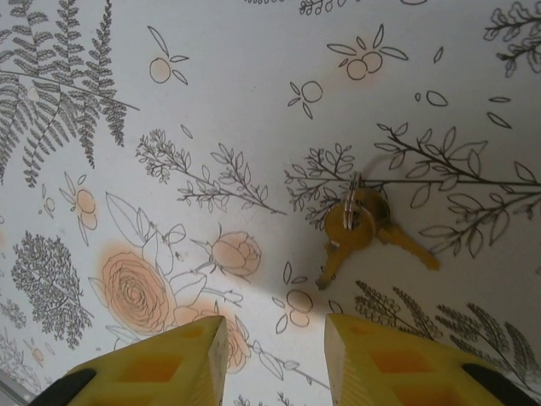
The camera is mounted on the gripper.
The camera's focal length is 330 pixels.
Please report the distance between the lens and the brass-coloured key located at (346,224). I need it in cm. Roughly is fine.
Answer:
It's about 9 centimetres away.
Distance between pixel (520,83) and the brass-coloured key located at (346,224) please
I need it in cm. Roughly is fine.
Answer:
About 5 centimetres.
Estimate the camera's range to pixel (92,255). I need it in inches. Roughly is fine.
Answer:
Its depth is about 6 inches.
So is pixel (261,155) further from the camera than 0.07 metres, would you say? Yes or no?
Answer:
Yes.
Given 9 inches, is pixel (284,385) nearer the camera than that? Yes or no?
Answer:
Yes.
